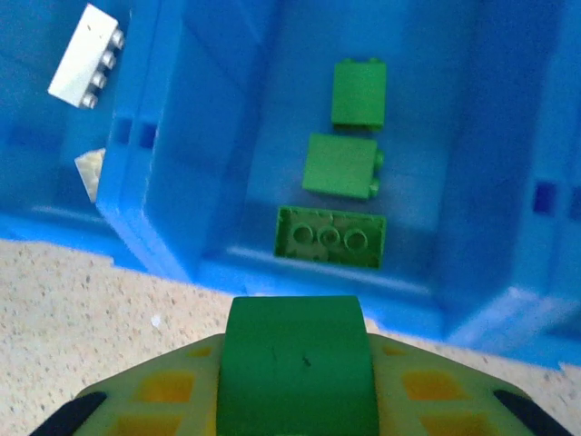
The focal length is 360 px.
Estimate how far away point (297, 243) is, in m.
0.216
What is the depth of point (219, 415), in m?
0.060
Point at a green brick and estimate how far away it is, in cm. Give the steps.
Pixel: (359, 82)
Edge pixels: (357, 128), (361, 63)
Apparent span = √((361 − 357)² + (128 − 63)²) = 65 px
Physical span ≈ 4.0 cm
Distance = focal length × physical span / apparent span = 360 × 4.0 / 65 = 22.2 cm
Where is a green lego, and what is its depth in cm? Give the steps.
Pixel: (321, 235)
Edge pixels: (276, 230), (383, 242)
Apparent span = √((383 − 276)² + (242 − 230)²) = 108 px
Physical span ≈ 6.5 cm
Distance = focal length × physical span / apparent span = 360 × 6.5 / 108 = 21.7 cm
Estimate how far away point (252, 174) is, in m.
0.241
